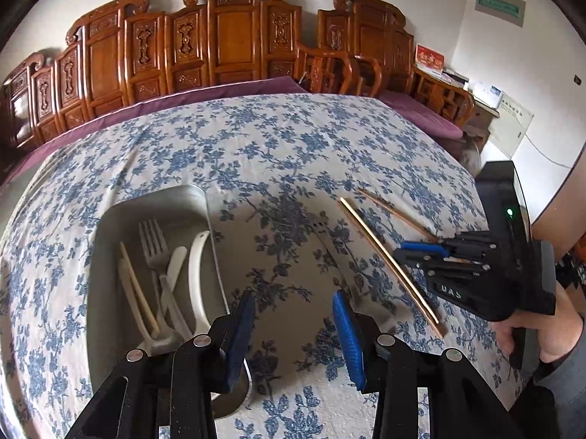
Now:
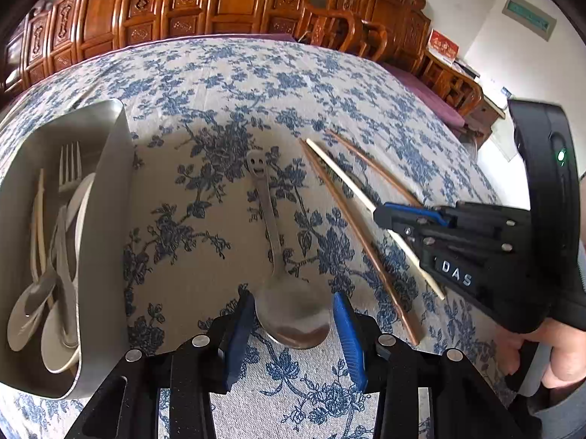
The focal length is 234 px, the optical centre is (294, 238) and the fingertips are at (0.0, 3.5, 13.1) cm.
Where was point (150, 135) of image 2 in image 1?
[218, 210]
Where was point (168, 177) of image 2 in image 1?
[249, 246]
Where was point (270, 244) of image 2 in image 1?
[338, 287]
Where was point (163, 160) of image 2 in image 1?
[239, 232]
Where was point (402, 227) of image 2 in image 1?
[414, 264]
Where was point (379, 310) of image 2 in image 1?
[414, 320]
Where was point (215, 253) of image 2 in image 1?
[303, 299]
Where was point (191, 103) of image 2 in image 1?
[241, 175]
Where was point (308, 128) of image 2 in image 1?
[341, 189]
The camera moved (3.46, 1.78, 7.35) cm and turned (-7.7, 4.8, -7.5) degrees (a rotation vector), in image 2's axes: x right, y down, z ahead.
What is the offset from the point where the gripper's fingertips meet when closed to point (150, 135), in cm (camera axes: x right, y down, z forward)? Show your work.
Same point in image 1: (218, 210)
Lens distortion: too large to triangulate
Depth ≈ 18.0 cm
Right of the camera ≈ -14.1 cm
Down from the camera ≈ -10.0 cm
Offset = (right, down, depth) − fingertips = (-14.1, -10.0, 18.0) − (0.0, 3.5, 13.1) = (-14.1, -13.5, 4.9) cm
Would closing now pinch that exact spot? no
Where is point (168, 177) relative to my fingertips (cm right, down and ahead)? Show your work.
Same point in image 1: (249, 246)
Lens distortion: too large to triangulate
Depth ≈ 16.2 cm
Right of the camera ≈ -10.0 cm
Down from the camera ≈ -4.8 cm
Offset = (right, down, depth) − fingertips = (-10.0, -4.8, 16.2) − (0.0, 3.5, 13.1) = (-10.0, -8.3, 3.1) cm
Would closing now pinch that exact spot? no
